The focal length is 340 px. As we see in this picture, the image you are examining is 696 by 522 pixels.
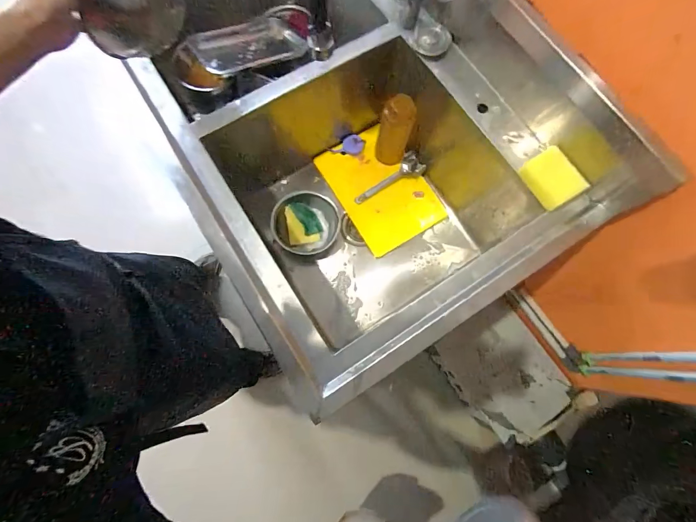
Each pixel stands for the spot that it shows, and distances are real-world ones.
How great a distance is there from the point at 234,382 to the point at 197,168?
0.452 meters

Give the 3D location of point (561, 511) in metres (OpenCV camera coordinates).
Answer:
(0.714, 0.839, 1.147)

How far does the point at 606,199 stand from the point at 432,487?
1.172 metres

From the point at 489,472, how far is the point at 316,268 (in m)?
1.022

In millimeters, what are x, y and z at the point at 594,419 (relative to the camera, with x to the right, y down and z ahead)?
(970, 625, 1348)

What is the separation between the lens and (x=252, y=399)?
4.799 feet

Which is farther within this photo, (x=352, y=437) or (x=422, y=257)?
(x=352, y=437)

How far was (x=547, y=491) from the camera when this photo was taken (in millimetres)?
1226

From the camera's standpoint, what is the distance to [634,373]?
87.6cm

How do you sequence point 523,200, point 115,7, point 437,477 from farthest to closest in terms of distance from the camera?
point 437,477 → point 523,200 → point 115,7

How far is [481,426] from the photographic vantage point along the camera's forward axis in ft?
4.493

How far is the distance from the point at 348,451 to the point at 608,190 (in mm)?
1312

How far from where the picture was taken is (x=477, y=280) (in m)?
0.623

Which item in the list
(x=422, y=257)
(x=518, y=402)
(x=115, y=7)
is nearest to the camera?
(x=115, y=7)

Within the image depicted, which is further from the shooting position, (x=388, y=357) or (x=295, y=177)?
(x=295, y=177)

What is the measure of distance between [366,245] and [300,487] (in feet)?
3.362

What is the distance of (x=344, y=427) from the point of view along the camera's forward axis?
1.493m

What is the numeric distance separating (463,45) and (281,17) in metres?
0.640

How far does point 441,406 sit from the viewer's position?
1.467 meters

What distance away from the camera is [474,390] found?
4.111 feet

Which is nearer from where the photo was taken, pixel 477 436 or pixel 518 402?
pixel 518 402

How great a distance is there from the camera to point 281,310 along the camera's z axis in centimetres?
60.3

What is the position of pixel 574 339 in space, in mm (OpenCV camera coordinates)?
(681, 237, 1032)
